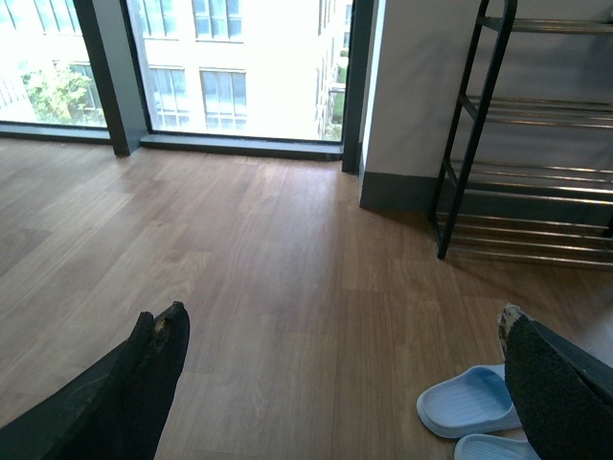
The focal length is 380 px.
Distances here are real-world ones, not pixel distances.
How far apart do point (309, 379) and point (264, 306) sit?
0.200 meters

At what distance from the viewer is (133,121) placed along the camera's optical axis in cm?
152.4

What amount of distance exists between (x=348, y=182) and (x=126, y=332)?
2.846ft

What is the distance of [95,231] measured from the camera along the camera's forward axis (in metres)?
1.032

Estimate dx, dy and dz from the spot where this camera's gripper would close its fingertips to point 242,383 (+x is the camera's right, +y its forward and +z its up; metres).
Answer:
(-0.117, 0.549, -0.232)

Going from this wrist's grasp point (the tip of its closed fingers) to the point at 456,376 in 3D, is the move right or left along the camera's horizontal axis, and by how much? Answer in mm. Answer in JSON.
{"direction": "right", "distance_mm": 256}

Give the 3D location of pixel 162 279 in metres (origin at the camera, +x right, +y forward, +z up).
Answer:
(-0.329, 0.872, -0.100)

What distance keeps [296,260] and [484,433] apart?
52.9cm

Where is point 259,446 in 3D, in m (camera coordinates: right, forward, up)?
(-0.070, 0.564, -0.313)

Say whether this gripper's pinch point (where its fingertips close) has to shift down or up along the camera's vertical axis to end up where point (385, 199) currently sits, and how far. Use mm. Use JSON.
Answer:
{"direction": "up", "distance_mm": 131}

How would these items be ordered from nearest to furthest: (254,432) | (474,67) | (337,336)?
(254,432)
(337,336)
(474,67)

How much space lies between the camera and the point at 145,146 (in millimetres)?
1580

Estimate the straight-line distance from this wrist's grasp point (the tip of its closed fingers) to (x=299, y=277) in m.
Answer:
0.792

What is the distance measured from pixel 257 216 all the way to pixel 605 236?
1019mm

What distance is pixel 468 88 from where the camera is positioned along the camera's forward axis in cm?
95.8

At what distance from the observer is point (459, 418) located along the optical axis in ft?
1.904

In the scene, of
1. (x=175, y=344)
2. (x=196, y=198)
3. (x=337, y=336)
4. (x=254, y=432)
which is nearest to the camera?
(x=175, y=344)

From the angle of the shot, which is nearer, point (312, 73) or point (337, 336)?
point (337, 336)

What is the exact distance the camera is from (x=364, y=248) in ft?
3.281

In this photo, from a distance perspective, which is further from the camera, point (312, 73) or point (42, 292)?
point (312, 73)

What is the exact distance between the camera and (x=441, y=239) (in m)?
0.988

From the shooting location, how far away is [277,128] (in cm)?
162.1

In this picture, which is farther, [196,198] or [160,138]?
[160,138]

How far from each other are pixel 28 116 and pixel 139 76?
2.191 ft

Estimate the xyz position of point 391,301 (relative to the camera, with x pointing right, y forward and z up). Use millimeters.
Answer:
(184, 827, -143)

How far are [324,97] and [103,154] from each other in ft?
2.977

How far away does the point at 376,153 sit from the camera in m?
1.113
